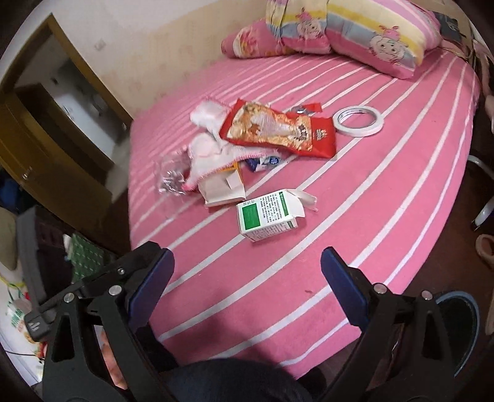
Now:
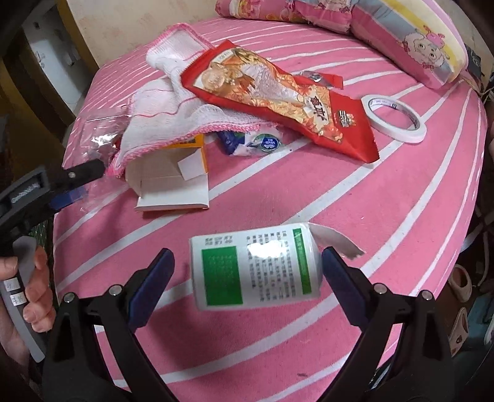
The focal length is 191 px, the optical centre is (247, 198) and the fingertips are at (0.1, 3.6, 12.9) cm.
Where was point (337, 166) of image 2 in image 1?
[314, 164]
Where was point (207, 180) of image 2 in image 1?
[243, 187]
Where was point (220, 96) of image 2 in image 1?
[242, 140]
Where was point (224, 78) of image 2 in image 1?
[242, 129]
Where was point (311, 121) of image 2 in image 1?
[293, 143]
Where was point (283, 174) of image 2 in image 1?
[284, 175]
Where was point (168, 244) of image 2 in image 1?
[226, 221]
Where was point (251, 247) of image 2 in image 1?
[262, 202]
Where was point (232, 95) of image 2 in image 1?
[248, 139]
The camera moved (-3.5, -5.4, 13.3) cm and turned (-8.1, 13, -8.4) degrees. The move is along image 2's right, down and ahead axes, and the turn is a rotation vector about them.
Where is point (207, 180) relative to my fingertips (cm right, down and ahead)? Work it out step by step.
Same point in image 1: (243, 187)
Lens distortion: small
Corrected for the turn = (243, 187) rotated by (8.1, -13, 8.4) degrees = (202, 155)
Shift in y = 155 − 180 = -25 px
Pixels from centre = 155 − 198 = -43 px
Depth = (focal length × move down − pixels from centre × move ahead) ÷ shift = (191 × (-5.4) − (-43) × 13.3) ÷ (-25) = (-1031.4 − (-571.9)) ÷ (-25) = -459.5 ÷ (-25) = 18.4 cm
Right of the camera = (x − centre x) × depth ÷ focal length = (207 − 247) × 18.4 ÷ 191 = -3.9 cm
Down from the camera = (y − centre y) × depth ÷ focal length = (180 − 198) × 18.4 ÷ 191 = -1.7 cm
From the fingertips = (right, down, depth) − fingertips = (-3.9, -1.7, 18.4) − (0.1, 3.6, 12.9) = (-4.0, -5.3, 5.5) cm
Would closing now pinch that exact spot? no
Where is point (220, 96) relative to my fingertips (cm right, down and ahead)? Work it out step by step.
Same point in image 1: (242, 140)
Lens distortion: too large to triangulate
Depth ≈ 14.6 cm
Right of the camera ≈ -2.3 cm
Down from the camera ≈ -8.8 cm
From the fingertips = (right, down, depth) − fingertips = (-2.3, -8.8, 14.6) − (0.1, 3.6, 12.9) = (-2.4, -12.4, 1.7) cm
Would closing now pinch that exact spot? no
